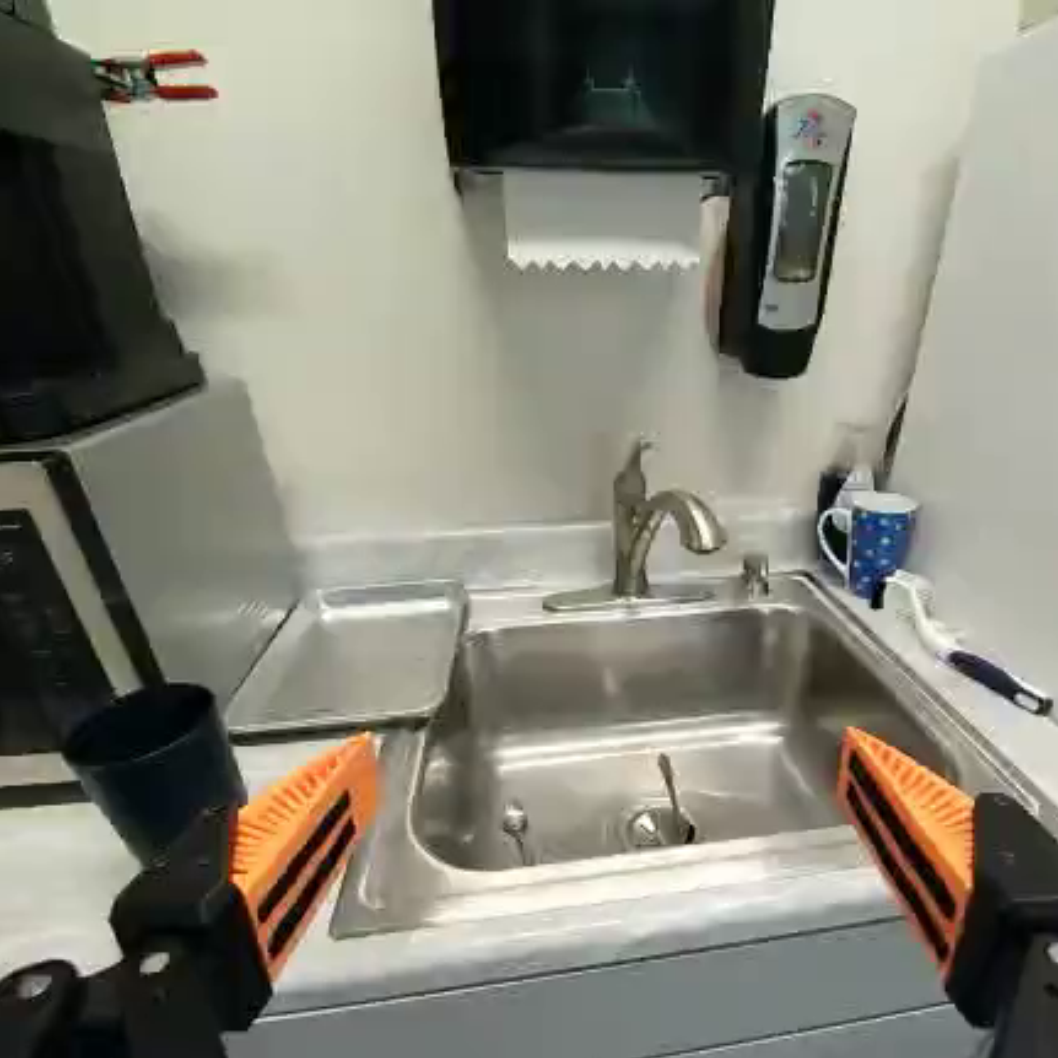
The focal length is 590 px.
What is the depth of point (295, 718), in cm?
64.1
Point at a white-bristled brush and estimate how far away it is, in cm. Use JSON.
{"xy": [907, 587], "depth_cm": 81.9}
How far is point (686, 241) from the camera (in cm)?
60.0
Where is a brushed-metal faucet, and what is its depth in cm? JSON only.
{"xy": [639, 514], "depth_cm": 77.4}
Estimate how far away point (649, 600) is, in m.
0.88
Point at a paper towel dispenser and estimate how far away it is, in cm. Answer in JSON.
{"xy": [551, 84], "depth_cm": 50.1}
